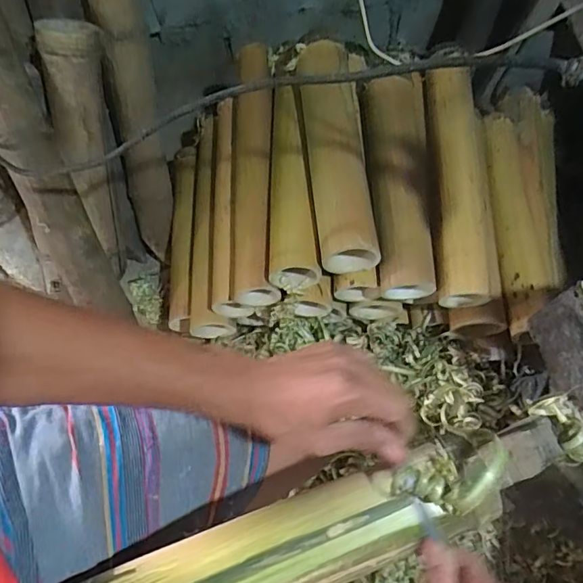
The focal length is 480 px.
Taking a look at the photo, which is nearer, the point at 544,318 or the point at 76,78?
the point at 544,318

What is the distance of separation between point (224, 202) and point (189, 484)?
1.507 ft

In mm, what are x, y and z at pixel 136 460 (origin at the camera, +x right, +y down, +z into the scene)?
(-132, 145, 415)

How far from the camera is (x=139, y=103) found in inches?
29.11

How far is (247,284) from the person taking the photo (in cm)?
66.3

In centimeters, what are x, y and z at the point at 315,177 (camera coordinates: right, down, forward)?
(3.2, -15.3, 65.0)

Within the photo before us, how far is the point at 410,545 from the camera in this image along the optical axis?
346mm

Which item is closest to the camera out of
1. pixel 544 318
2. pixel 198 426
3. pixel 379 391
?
pixel 379 391

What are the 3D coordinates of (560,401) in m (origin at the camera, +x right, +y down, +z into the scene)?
(0.252, 0.103, 0.455)

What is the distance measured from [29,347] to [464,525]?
1.076 ft

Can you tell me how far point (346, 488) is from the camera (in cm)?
36.0

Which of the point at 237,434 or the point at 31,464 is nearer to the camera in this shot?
the point at 31,464

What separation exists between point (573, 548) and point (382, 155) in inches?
26.67

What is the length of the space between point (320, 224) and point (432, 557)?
394 mm

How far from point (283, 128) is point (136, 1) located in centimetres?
24.1

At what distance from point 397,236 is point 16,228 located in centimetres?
58.8

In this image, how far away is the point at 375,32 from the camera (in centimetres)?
119.7

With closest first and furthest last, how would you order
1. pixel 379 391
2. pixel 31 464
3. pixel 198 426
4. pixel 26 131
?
pixel 379 391, pixel 31 464, pixel 198 426, pixel 26 131

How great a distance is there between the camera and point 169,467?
1.391 ft

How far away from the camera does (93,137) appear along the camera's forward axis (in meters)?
0.682

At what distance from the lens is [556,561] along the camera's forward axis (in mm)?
757

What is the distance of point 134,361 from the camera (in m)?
0.341

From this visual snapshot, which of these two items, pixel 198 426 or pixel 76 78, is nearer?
pixel 198 426
